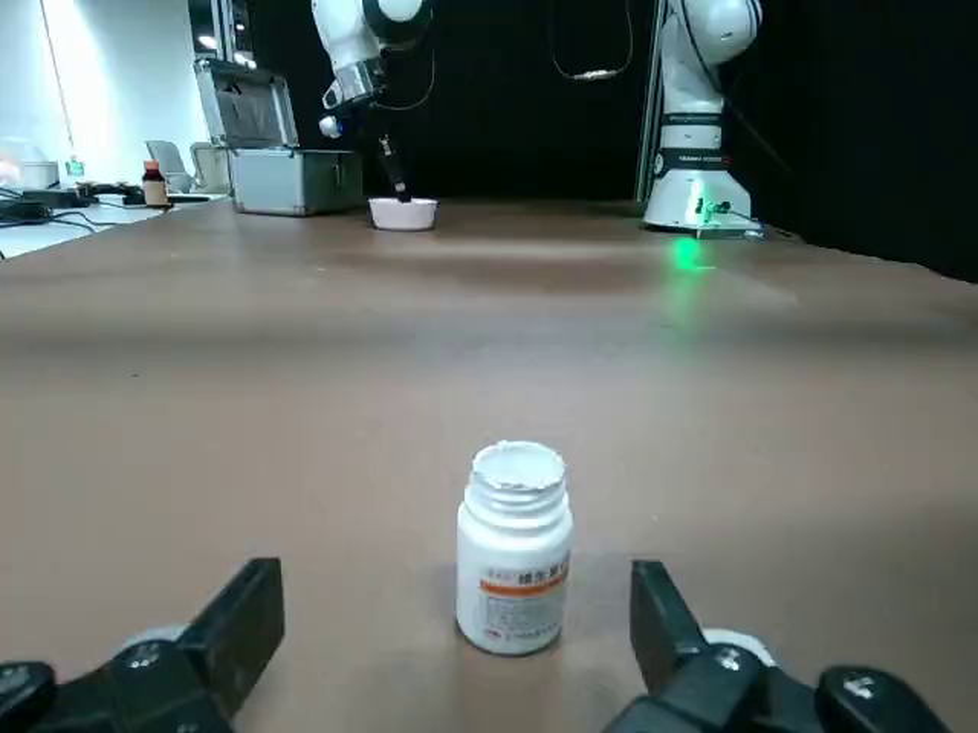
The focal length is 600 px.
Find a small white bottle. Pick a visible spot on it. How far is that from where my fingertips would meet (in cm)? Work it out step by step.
Where the fingertips would meet: at (460, 567), depth ≈ 15.6 cm
Small white bottle: at (514, 512), depth ≈ 16.1 cm
Forward = object depth - fingertip depth = 16.1 - 15.6 = 0.5 cm
Right of the fingertips ≈ 1.4 cm
Down from the fingertips ≈ -1.3 cm
Straight-line distance = sqrt(forward^2 + right^2 + down^2) = sqrt(0.5^2 + 1.4^2 + (-1.3)^2) = 2.0 cm
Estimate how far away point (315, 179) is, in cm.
115.9
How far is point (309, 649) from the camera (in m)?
0.173
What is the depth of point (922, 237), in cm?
81.3
